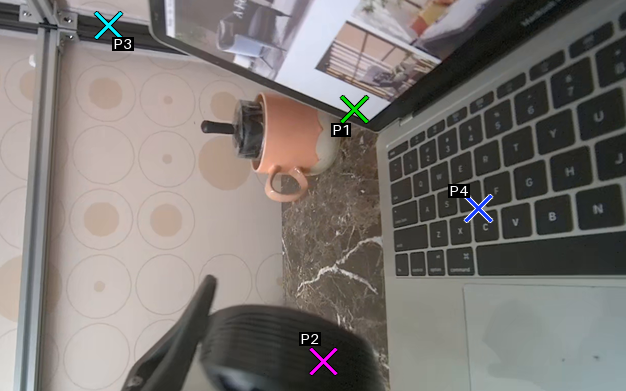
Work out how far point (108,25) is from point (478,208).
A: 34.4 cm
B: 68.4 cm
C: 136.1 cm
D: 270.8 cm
B

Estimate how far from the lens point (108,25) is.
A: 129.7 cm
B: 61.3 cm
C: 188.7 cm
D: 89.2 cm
B

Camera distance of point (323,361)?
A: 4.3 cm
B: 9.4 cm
B

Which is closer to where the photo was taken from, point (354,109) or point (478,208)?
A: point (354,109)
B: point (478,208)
B

